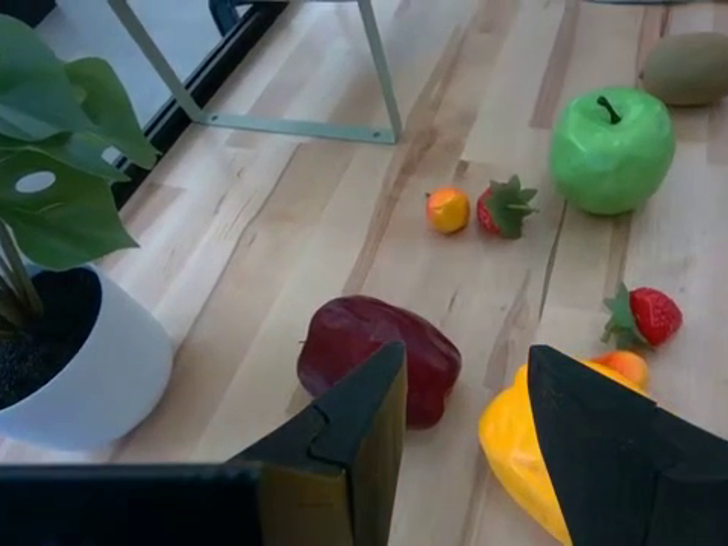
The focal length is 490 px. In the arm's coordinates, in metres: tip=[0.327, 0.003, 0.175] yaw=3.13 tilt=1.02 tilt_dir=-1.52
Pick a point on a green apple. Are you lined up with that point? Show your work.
Green apple: pixel (611, 149)
Where the gripper would land if lowered vertically: (481, 525)
Error right in the image ~ 0.090 m
Error up in the image ~ 0.179 m
Image right, in the arm's axes = (cos(yaw), sin(yaw)) = (cos(3.13), sin(3.13)) = (-1.000, 0.012)
Image up, in the arm's axes = (-sin(yaw), cos(yaw)) = (-0.012, -1.000)
Move = error right * image right + error up * image up = 0.090 * (-1.000, 0.012) + 0.179 * (-0.012, -1.000) = (-0.092, -0.178) m
New position = tip + move = (0.327, 0.003) + (-0.092, -0.178) = (0.235, -0.175) m
Distance to move = sqrt((-0.092)**2 + (-0.178)**2) = 0.200 m
Lined up (within 0.02 m)? 0.200 >= 0.02, so no
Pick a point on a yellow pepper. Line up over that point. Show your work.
Yellow pepper: pixel (507, 433)
Where the gripper would land if lowered vertically: (481, 525)
Error right in the image ~ 0.014 m
Error up in the image ~ 0.023 m
Image right, in the arm's axes = (cos(yaw), sin(yaw)) = (cos(3.13), sin(3.13)) = (-1.000, 0.012)
Image up, in the arm's axes = (-sin(yaw), cos(yaw)) = (-0.012, -1.000)
Move = error right * image right + error up * image up = 0.014 * (-1.000, 0.012) + 0.023 * (-0.012, -1.000) = (-0.014, -0.023) m
New position = tip + move = (0.327, 0.003) + (-0.014, -0.023) = (0.313, -0.020) m
Distance to move = sqrt((-0.014)**2 + (-0.023)**2) = 0.027 m
Lined up before the move (within 0.02 m)? 0.027 >= 0.02, so no
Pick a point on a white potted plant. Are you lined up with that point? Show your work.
White potted plant: pixel (52, 351)
Where the gripper would land if lowered vertically: (481, 525)
Error right in the image ~ -0.214 m
Error up in the image ~ 0.073 m
Image right, in the arm's axes = (cos(yaw), sin(yaw)) = (cos(3.13), sin(3.13)) = (-1.000, 0.012)
Image up, in the arm's axes = (-sin(yaw), cos(yaw)) = (-0.012, -1.000)
Move = error right * image right + error up * image up = -0.214 * (-1.000, 0.012) + 0.073 * (-0.012, -1.000) = (0.213, -0.076) m
New position = tip + move = (0.327, 0.003) + (0.213, -0.076) = (0.540, -0.073) m
Distance to move = sqrt(0.213**2 + (-0.076)**2) = 0.226 m
Lined up (within 0.02 m)? 0.226 >= 0.02, so no
